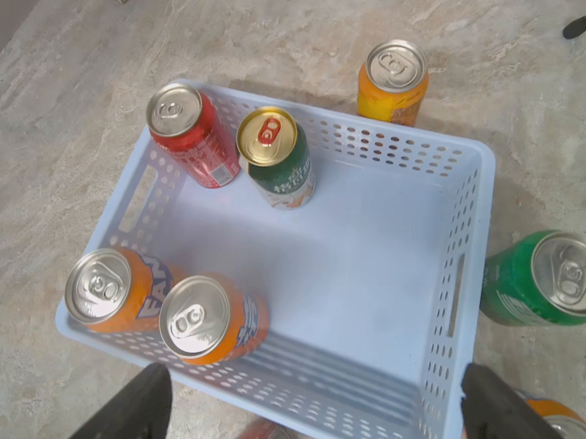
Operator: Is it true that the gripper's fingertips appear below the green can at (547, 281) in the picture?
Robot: Yes.
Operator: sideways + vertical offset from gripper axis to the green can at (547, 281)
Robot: Right 16.1 centimetres; down 7.0 centimetres.
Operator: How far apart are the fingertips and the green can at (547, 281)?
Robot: 21.3 centimetres.
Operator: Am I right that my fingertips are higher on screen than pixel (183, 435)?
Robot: Yes.
